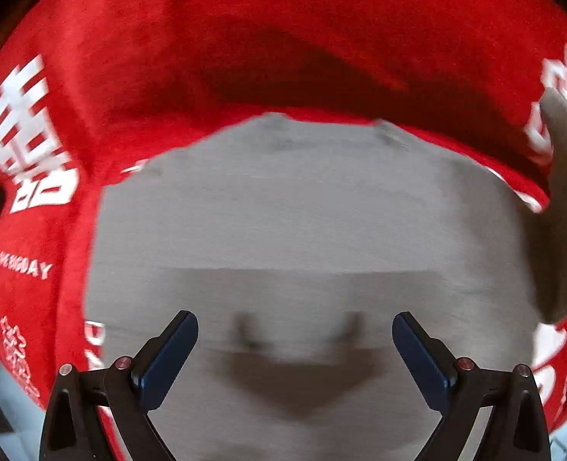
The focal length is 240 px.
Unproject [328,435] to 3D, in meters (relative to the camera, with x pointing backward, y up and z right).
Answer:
(-0.121, -0.146, 0.030)

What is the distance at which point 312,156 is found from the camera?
211 millimetres

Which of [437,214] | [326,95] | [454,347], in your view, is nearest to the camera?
[454,347]

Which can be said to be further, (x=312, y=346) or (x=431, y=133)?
(x=431, y=133)

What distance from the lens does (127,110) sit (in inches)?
8.83

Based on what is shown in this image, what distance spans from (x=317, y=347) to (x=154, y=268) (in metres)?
0.143

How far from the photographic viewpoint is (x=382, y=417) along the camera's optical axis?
0.398 ft

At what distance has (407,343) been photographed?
8.7 centimetres

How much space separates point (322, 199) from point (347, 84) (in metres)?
0.125

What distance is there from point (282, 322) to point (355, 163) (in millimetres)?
150

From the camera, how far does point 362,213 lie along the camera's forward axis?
0.597 ft

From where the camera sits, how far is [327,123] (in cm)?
23.0

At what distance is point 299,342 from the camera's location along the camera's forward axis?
14.9cm

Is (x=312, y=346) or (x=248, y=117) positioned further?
(x=248, y=117)

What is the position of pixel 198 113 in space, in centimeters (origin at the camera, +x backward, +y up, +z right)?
(-24.0, 13.6, -9.9)

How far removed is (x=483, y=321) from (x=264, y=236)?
20.3 centimetres

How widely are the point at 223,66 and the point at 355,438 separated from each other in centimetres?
33.3

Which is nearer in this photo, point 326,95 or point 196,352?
point 196,352

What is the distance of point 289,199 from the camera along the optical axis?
0.191m

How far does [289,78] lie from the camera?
0.197 metres

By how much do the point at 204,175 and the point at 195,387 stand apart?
0.597 feet

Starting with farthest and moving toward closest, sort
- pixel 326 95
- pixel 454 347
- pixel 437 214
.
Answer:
pixel 326 95 > pixel 437 214 > pixel 454 347

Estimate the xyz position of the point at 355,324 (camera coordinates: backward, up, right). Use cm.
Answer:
(-15.0, -6.5, 5.0)
